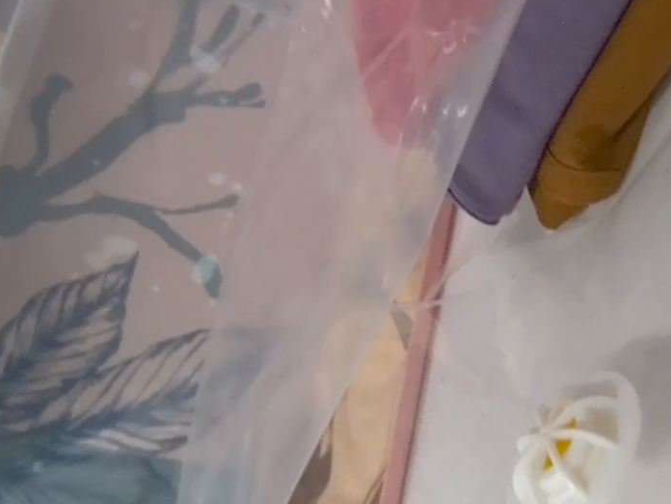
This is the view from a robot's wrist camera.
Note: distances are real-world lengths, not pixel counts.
From point <118, 183> to point <21, 212> it is 8.2 centimetres.
The estimated distance from point <540, 49> to point <654, 117> is 5.2 centimetres.
The estimated depth of point <540, 49> from the camera is 23.5 centimetres.
The distance separating point <246, 18> and point <244, 12> is roughly 0.7 centimetres.
From the viewpoint of this photo, point <21, 212> is 63.7 centimetres away.
As far as I can tell, point <246, 18> is 73.1 centimetres from the camera.
